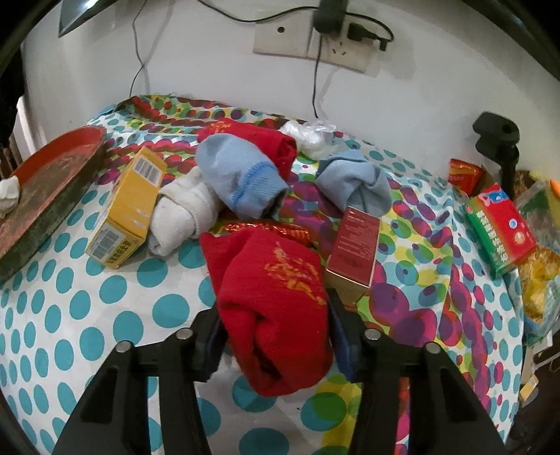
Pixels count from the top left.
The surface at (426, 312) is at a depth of 4.6 inches.
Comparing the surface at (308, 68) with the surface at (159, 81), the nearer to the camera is the surface at (308, 68).
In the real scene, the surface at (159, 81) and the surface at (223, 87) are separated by 6.1 inches, point to point.
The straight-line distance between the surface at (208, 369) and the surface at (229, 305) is 1.1 inches.
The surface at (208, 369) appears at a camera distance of 2.5 inches.
